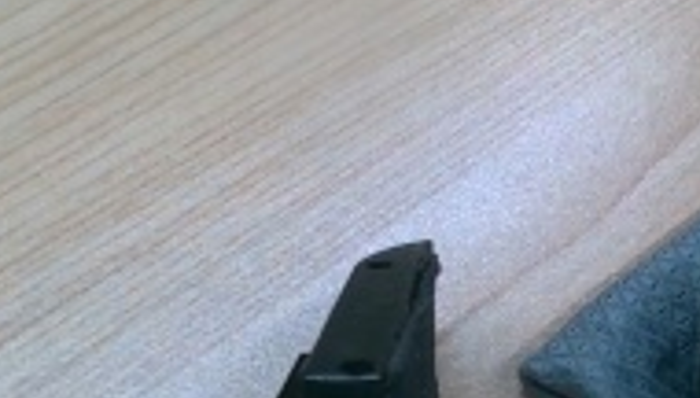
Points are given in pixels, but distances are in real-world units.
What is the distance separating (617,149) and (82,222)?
0.268 feet

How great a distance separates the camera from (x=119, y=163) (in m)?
0.131

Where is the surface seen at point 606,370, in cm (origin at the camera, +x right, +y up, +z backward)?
(3.4, -2.2, -10.0)

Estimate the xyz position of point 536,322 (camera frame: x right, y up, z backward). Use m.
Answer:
(0.027, -0.018, -0.111)

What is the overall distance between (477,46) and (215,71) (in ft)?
0.141

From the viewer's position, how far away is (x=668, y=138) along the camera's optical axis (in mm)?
123

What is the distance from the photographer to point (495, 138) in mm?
126

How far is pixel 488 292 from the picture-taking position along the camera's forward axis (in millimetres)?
114

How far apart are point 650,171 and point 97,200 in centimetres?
8.4

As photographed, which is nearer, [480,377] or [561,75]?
[480,377]

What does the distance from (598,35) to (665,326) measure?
0.199ft

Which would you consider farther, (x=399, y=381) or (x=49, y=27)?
(x=49, y=27)

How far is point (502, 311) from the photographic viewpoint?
11.2 cm

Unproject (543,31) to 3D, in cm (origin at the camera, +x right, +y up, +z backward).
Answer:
(3.3, 2.9, -13.5)

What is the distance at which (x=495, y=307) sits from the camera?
0.370 feet

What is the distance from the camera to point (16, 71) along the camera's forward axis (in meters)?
0.142

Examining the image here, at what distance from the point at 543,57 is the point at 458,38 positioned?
0.048ft

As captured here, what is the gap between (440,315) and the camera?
113 mm

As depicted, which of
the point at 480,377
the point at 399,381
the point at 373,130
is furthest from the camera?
the point at 373,130

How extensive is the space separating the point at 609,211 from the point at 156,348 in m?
0.068

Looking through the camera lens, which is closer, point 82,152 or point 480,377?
point 480,377

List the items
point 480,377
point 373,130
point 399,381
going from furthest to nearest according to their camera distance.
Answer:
point 373,130
point 480,377
point 399,381

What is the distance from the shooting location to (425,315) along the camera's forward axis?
0.087 metres
